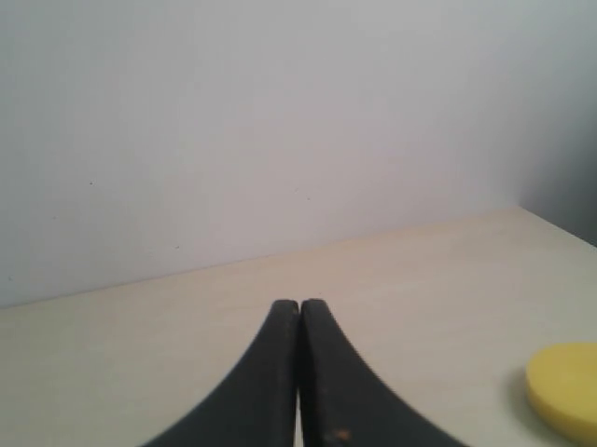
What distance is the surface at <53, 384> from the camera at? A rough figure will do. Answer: Roughly 50 cm.
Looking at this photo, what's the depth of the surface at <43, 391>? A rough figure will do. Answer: Roughly 49 cm.
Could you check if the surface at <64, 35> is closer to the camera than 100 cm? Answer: Yes.
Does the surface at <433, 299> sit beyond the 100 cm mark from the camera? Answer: No.
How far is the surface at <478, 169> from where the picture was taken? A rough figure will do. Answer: Roughly 70 cm.
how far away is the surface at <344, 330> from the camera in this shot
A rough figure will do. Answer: Roughly 51 cm.
